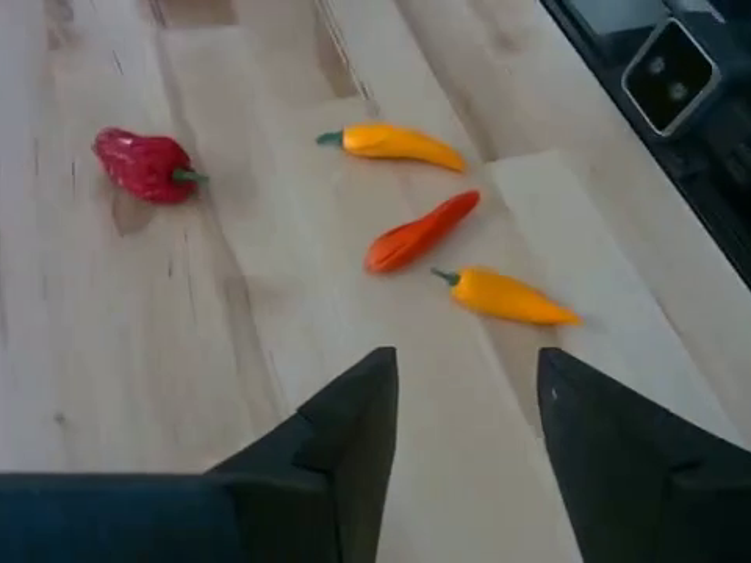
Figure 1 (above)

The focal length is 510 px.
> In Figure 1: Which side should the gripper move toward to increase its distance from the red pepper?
Right
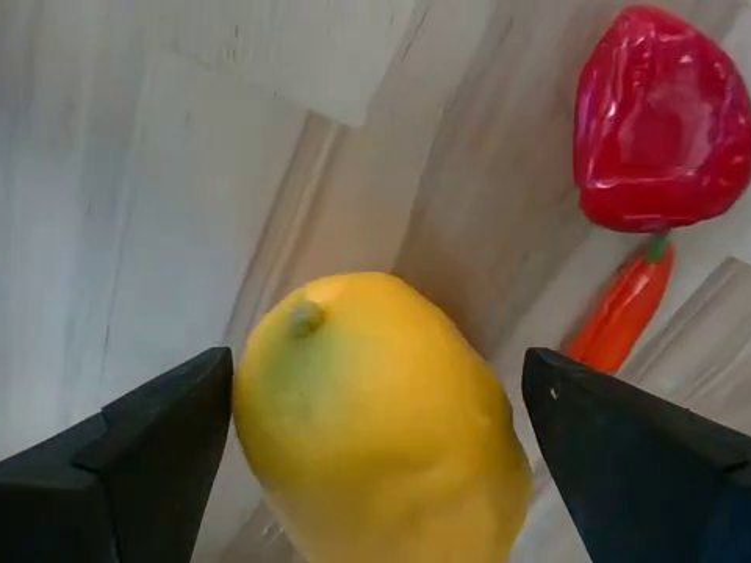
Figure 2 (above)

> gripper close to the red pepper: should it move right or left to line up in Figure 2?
Right
